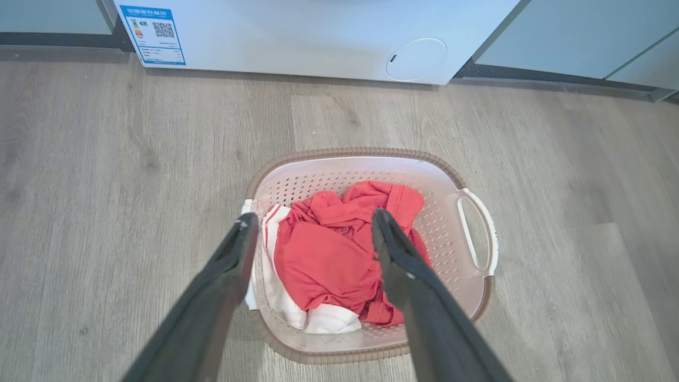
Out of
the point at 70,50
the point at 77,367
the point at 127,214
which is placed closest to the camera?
the point at 77,367

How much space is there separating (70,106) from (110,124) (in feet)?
0.261

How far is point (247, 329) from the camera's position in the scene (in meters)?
0.407

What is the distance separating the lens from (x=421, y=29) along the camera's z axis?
0.474 meters

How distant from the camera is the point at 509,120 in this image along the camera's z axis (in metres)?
0.706

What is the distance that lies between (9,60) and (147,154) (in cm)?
32.4

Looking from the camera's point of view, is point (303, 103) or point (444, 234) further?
point (303, 103)

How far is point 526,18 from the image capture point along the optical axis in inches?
19.69

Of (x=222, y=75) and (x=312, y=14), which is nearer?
(x=312, y=14)

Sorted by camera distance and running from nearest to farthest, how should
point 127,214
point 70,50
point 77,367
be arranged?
point 77,367 → point 127,214 → point 70,50

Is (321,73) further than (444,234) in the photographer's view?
Yes

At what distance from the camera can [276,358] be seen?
0.404 meters

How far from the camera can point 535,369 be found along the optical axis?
498 mm

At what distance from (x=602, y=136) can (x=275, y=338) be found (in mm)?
975

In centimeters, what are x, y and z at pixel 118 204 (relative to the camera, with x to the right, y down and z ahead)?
(-34.1, 2.2, 41.9)

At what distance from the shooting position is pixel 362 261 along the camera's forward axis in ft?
1.333

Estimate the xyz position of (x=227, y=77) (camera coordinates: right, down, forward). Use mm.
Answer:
(-216, -218, 535)

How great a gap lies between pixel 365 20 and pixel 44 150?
55.4cm

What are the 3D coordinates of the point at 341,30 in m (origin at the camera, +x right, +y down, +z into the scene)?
(0.003, -0.257, 0.452)

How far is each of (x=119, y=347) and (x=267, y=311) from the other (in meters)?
0.222

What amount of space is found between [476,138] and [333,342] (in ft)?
1.757

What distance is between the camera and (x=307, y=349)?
0.940ft

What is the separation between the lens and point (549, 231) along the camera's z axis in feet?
2.008
